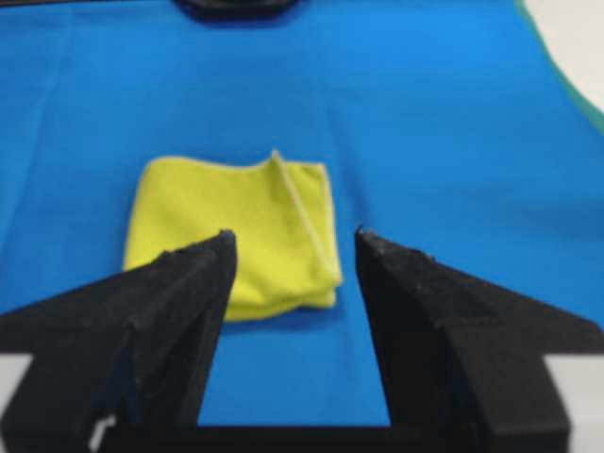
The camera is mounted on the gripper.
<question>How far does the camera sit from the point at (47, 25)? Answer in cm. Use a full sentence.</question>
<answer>From the lens, the point at (47, 25) is about 68.7 cm away.</answer>
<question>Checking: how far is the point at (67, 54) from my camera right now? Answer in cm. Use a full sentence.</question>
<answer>The depth of the point at (67, 54) is 64.6 cm.</answer>
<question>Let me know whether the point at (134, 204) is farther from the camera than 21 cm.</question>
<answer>yes</answer>
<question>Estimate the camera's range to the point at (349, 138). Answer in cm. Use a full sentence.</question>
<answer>The range from the camera to the point at (349, 138) is 54.4 cm.</answer>
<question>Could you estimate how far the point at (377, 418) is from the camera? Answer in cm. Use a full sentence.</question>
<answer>The estimated depth of the point at (377, 418) from the camera is 36.6 cm.</answer>
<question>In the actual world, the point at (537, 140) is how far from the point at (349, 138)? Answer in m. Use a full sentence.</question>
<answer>The point at (537, 140) and the point at (349, 138) sit about 0.168 m from each other.</answer>
